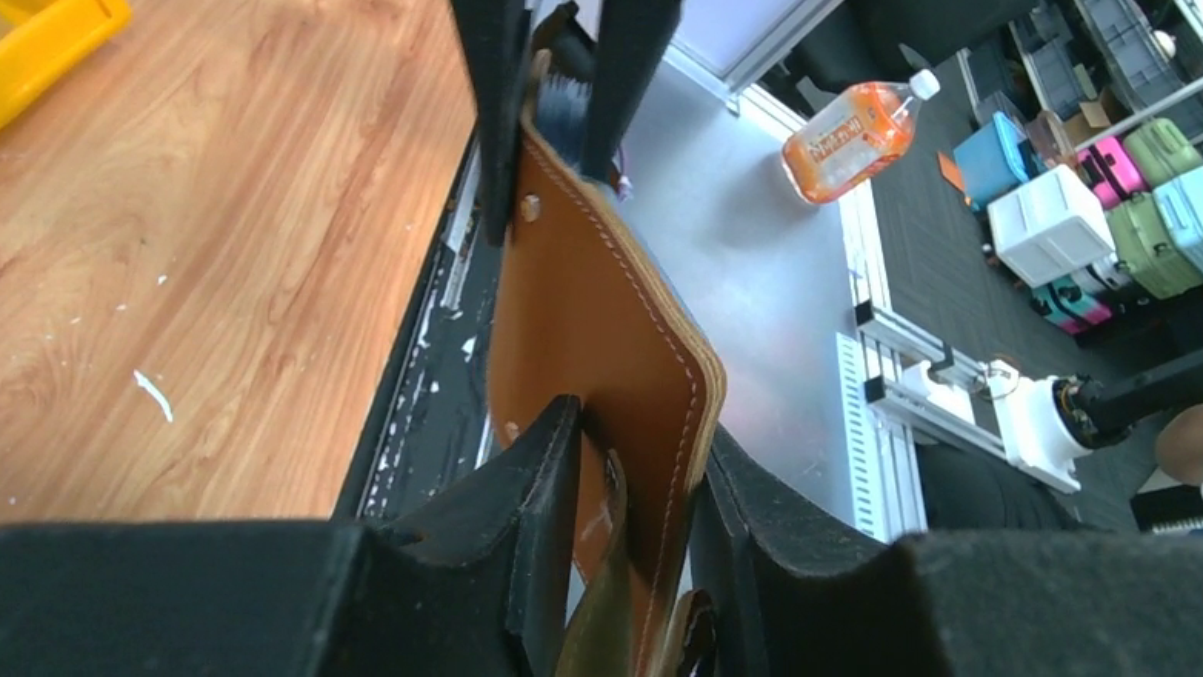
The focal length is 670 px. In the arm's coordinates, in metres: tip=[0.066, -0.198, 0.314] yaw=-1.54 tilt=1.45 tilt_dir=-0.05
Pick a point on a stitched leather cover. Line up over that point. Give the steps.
Stitched leather cover: pixel (597, 339)
Spot straight below the gripper: (320, 582)
Error right in the image: about -0.019 m (as if seen from straight overhead; perspective puts the point's pixel right of the landing spot)
Error up in the image: about 0.002 m
Image right, in the arm's axes = (cos(yaw), sin(yaw)) = (cos(-1.54), sin(-1.54)) = (0.031, -1.000)
Image up, in the arm's axes = (-sin(yaw), cos(yaw)) = (1.000, 0.031)
Move = error right * image right + error up * image up = -0.019 * (0.031, -1.000) + 0.002 * (1.000, 0.031) = (0.001, 0.019) m
Goal = tip + move = (0.066, -0.198) + (0.001, 0.019) = (0.067, -0.179) m
Length of the move = sqrt(0.001^2 + 0.019^2) = 0.019 m
Lined up to begin with (within 0.02 m)? 0.019 < 0.02, so yes
